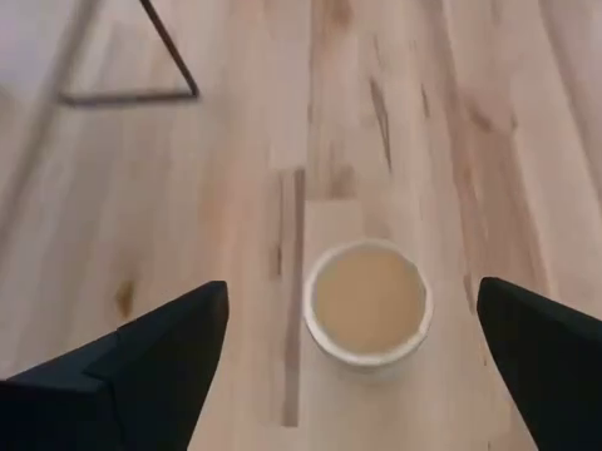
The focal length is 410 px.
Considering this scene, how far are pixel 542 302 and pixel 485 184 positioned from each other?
10.01 inches

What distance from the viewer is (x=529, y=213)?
0.30 m

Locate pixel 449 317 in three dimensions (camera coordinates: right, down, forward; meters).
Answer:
(0.104, 0.064, 0.277)

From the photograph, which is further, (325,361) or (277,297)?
(277,297)

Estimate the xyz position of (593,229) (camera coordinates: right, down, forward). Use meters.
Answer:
(0.215, 0.003, 0.285)

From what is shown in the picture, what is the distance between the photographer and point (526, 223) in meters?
0.30

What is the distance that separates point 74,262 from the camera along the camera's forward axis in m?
0.34

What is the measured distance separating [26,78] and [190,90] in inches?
7.82

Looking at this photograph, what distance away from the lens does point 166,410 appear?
74mm

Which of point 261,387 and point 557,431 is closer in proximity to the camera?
point 557,431

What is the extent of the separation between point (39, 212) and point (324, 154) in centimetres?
25.8

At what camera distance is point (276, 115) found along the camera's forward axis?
0.38 metres

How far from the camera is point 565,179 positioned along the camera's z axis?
0.31 meters

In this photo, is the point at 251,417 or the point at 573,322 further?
the point at 251,417

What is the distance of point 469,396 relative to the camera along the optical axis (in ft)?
0.83

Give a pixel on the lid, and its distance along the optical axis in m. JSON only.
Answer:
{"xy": [369, 305], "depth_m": 0.179}

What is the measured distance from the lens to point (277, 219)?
33.0 cm

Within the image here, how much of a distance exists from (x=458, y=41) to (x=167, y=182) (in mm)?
303
